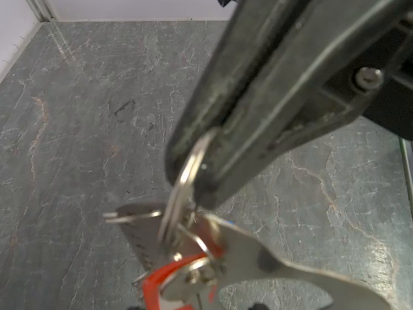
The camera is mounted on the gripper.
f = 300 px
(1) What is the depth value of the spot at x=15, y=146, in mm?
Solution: 493
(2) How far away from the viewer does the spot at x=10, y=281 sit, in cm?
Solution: 37.3
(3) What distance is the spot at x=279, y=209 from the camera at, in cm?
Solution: 38.5
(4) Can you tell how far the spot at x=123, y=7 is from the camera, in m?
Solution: 0.671
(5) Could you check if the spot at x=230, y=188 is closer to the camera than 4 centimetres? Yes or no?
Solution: no
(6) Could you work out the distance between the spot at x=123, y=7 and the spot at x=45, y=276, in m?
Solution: 0.546
